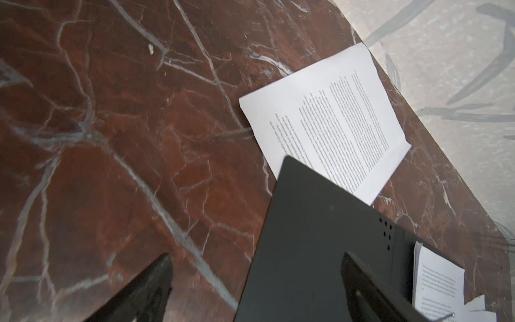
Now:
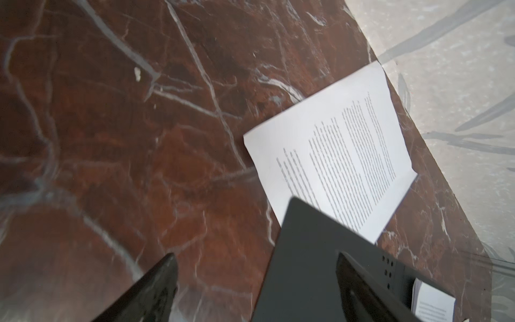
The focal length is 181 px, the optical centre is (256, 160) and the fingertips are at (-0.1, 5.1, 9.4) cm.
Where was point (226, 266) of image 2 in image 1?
[229, 207]
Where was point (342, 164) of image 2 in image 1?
[333, 131]
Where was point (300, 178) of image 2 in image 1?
[293, 141]
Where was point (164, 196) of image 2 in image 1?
[175, 144]
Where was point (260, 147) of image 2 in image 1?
[255, 112]
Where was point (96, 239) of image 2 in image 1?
[123, 172]
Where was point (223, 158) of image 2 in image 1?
[223, 118]
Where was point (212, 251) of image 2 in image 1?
[216, 193]
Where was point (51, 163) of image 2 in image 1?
[90, 112]
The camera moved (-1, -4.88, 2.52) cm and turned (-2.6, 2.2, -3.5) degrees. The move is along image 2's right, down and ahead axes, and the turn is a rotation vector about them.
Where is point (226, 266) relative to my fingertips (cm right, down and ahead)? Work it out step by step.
Same point in image 1: (229, 207)
Lens distortion: small
Without the rotation = (229, 207) rotated by (2.6, -2.2, 3.5) degrees = (220, 197)
Parallax in y = 197 - 266 = -69 px
Pixels from centre = 197 - 160 = 37 px
Depth = (focal length * move down - pixels from centre * move ahead) / parallax = (181 * (-4.88) - 37 * 2.52) / (-69) = (-883.28 - 93.24) / (-69) = -976.52 / (-69) = 14.2 cm
Right of the camera: about -2.4 cm
Down from the camera: about 7.8 cm
From the fingertips = (right, down, depth) - fingertips = (-2.4, 7.8, 14.2) - (-0.1, 5.1, 9.4) = (-2.3, 2.7, 4.8) cm
Is that point where the fingertips would close? no
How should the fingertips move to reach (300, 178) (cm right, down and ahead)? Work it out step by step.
Same point in image 1: (293, 141)
Lens distortion: small
Without the rotation = (293, 141) rotated by (2.6, -2.2, 3.5) degrees = (287, 135)
Parallax in y = 135 - 178 = -43 px
Pixels from centre = 135 - 160 = -25 px
Depth = (focal length * move down - pixels from centre * move ahead) / parallax = (181 * (-4.88) - (-25) * 2.52) / (-43) = (-883.28 - (-63)) / (-43) = -820.28 / (-43) = 19.1 cm
Right of the camera = (x - centre x) * depth / focal length = (300 - 256) * 19.1 / 181 = 4.6 cm
Down from the camera = (y - centre y) * depth / focal length = (178 - 160) * 19.1 / 181 = 1.9 cm
From the fingertips = (right, down, depth) - fingertips = (4.6, 1.9, 19.1) - (-0.1, 5.1, 9.4) = (4.7, -3.2, 9.7) cm
Is that point where the fingertips would close? no
